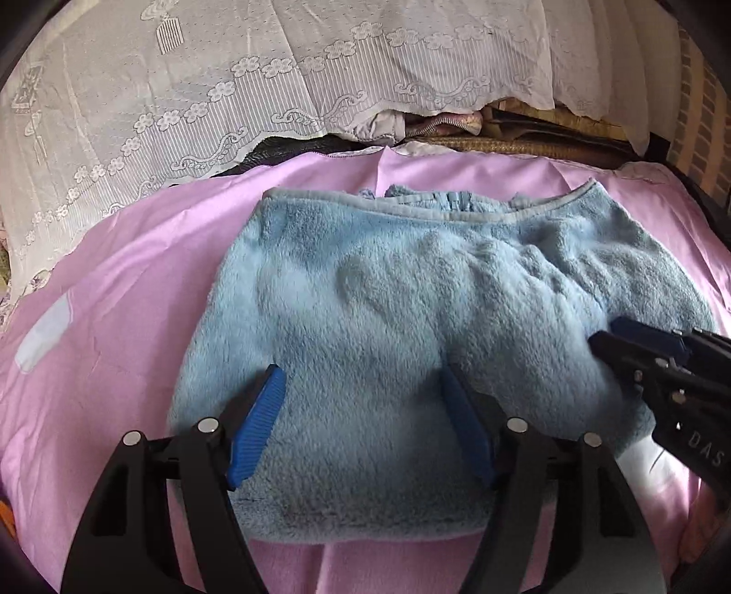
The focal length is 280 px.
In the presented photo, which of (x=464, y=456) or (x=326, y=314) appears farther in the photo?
(x=326, y=314)

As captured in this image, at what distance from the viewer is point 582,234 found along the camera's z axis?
6.60 inches

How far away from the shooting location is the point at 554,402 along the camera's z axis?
0.294 ft

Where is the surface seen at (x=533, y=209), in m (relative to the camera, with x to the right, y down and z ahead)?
(0.140, -0.074, 0.192)

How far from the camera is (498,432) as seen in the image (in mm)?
71

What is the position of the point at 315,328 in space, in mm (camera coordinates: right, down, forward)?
(-23, 13, 129)

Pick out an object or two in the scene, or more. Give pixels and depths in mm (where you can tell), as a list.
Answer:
- white lace curtain [229,91]
- smooth pink sheet [114,320]
- woven mat [526,146]: 427 mm

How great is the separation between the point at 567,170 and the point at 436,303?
0.356 meters

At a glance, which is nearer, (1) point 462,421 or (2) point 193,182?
(1) point 462,421

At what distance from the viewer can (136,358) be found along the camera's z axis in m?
0.153

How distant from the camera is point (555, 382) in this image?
0.093m

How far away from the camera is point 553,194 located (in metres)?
0.262

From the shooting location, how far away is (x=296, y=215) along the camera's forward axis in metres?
0.168

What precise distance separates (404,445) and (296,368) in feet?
0.184

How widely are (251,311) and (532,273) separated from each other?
15.4 centimetres

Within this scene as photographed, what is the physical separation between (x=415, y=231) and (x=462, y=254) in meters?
0.040

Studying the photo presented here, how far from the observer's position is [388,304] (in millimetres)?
133
